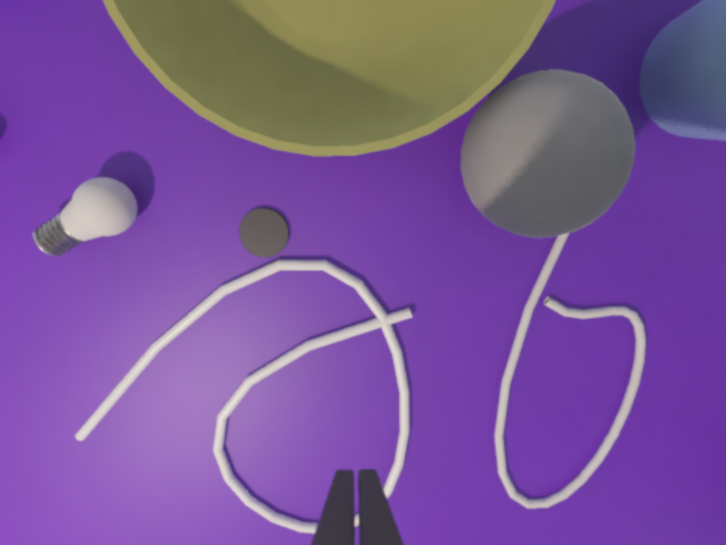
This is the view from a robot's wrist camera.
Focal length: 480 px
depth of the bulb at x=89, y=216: 179 mm.
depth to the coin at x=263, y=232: 201 mm.
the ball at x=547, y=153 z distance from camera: 141 mm.
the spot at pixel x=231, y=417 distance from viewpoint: 222 mm.
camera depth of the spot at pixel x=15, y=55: 187 mm.
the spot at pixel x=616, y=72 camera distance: 188 mm.
